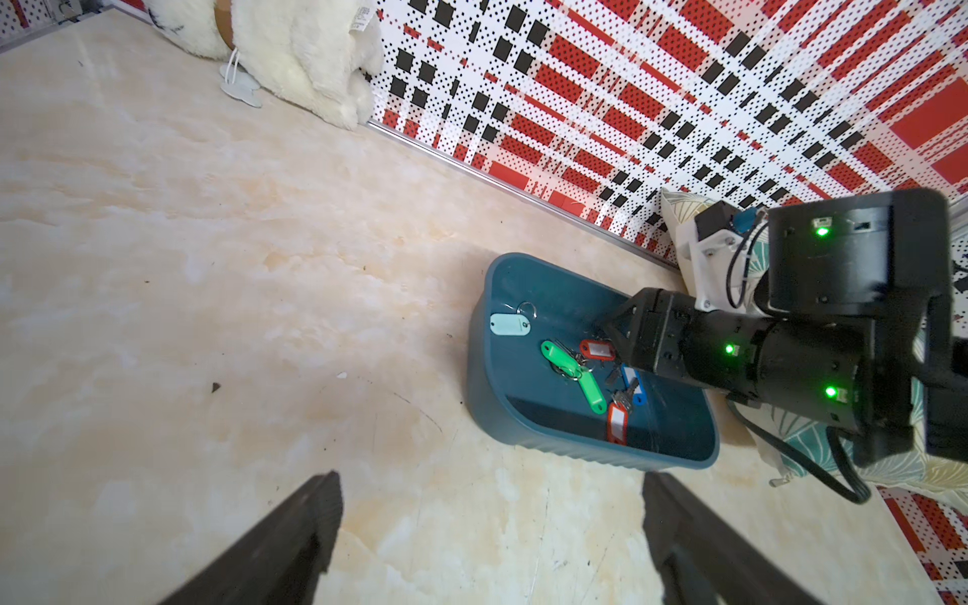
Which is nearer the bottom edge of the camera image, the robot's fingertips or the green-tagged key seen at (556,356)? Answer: The robot's fingertips are closer to the bottom edge than the green-tagged key seen at (556,356).
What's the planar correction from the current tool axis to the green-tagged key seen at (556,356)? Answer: It's 7.1 cm right and 12.4 cm down.
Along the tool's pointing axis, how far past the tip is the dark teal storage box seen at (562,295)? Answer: Around 26.8 cm forward.
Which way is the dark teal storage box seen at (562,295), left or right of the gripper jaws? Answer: The dark teal storage box seen at (562,295)? right.
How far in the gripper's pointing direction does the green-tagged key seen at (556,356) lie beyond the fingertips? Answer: Estimated 23.1 cm.
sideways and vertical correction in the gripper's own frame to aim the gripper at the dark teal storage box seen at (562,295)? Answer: It's 8.0 cm right and 7.5 cm down.
